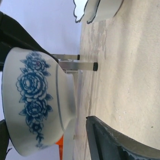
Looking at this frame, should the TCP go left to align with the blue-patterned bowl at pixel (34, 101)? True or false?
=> true
